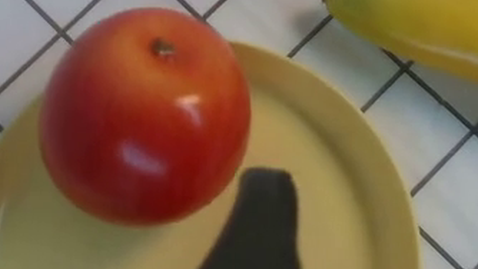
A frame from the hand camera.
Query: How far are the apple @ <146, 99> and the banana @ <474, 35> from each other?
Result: The distance is about 13.4 centimetres.
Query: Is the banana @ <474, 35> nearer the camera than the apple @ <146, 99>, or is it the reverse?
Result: Pretty sure it's the apple.
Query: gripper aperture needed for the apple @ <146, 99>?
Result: Approximately 7.4 centimetres.
